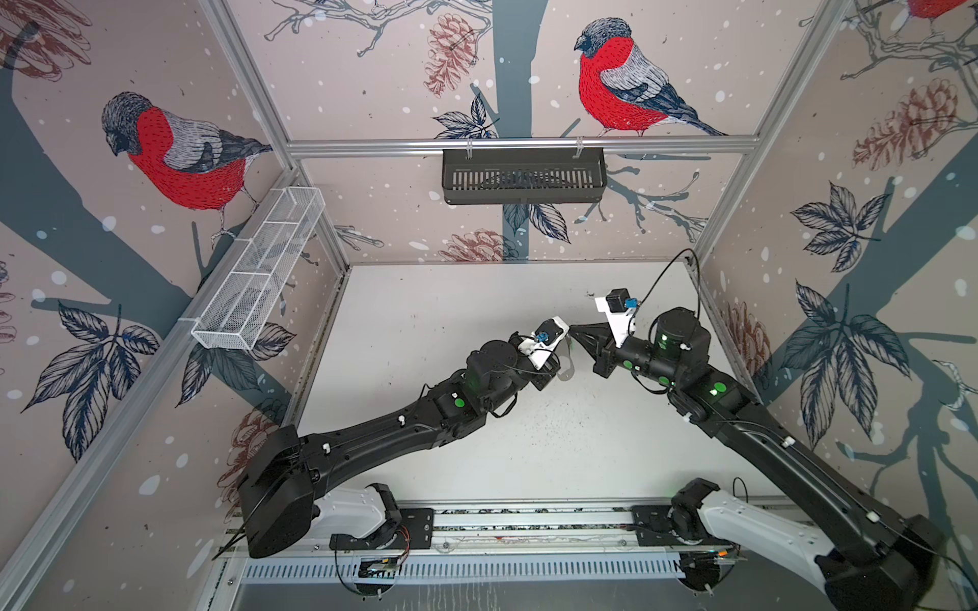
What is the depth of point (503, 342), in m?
0.56
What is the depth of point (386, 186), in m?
1.09
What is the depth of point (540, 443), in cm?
86.2
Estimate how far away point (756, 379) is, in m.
0.99
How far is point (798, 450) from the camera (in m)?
0.46
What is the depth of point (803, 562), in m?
0.47
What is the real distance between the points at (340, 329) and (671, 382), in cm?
90.3
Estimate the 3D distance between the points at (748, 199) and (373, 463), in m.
1.12
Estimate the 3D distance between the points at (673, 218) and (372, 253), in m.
1.00
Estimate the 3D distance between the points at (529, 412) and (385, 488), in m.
0.37
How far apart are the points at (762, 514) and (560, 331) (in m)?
0.41
